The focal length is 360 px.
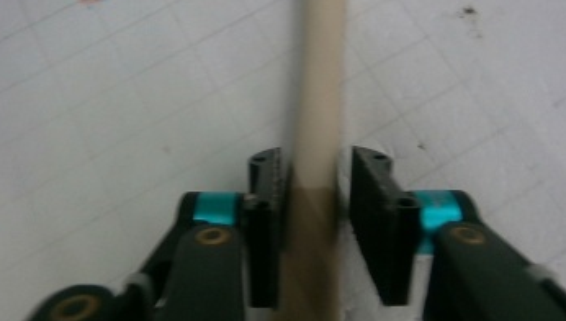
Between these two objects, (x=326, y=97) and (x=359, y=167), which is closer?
(x=359, y=167)

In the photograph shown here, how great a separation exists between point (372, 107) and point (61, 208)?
0.107m

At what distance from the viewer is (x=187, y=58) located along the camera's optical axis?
12.6 centimetres

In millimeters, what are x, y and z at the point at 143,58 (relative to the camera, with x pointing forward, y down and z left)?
(126, -36, 50)

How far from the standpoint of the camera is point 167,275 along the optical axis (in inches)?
2.50

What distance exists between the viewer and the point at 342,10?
0.412 ft

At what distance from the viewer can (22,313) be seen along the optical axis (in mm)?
107

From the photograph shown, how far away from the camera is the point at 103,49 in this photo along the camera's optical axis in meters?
0.128

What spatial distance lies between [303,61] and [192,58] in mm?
39

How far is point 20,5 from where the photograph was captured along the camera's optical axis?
0.440 ft

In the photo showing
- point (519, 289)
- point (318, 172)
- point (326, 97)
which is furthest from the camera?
point (326, 97)

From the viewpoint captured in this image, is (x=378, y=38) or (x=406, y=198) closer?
(x=406, y=198)

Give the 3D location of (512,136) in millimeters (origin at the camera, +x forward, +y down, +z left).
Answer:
(114, -8, -73)

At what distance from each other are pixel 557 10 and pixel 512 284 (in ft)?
0.382

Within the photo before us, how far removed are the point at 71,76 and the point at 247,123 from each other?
67 millimetres

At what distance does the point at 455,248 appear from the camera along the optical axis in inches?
2.42

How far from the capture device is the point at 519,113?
11.5 cm

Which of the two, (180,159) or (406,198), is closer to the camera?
(406,198)

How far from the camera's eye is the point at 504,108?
0.116 meters

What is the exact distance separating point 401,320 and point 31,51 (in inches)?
6.11

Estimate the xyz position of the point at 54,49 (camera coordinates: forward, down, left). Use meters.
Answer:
(0.129, -0.040, 0.083)

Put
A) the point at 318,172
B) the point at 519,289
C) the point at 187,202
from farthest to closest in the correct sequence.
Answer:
1. the point at 318,172
2. the point at 187,202
3. the point at 519,289

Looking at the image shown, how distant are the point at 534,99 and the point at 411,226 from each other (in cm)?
8.3
